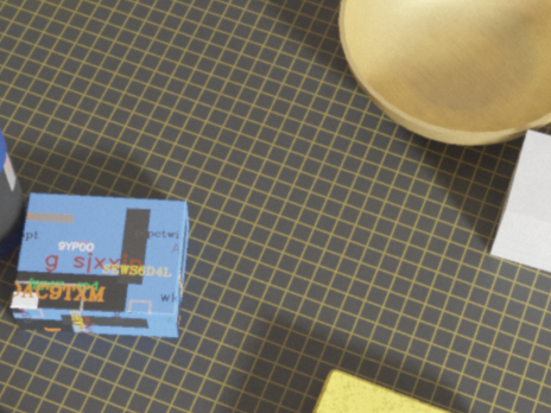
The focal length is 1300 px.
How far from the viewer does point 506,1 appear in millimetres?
795

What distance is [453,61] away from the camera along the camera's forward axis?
786 millimetres

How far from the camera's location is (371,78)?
0.762 meters

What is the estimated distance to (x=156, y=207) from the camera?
0.705m

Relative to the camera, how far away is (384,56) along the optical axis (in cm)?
78.2

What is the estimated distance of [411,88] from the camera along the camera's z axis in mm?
776
